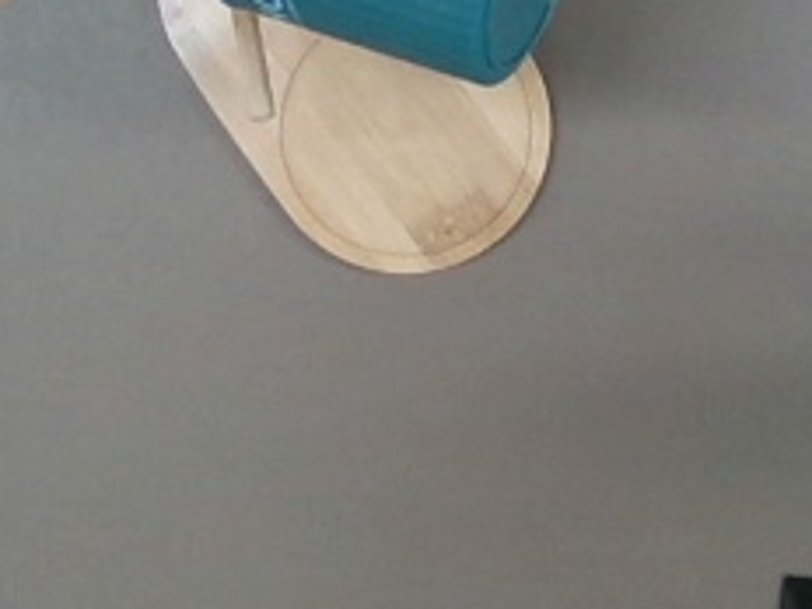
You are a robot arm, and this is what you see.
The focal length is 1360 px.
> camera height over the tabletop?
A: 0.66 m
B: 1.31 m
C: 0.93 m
A
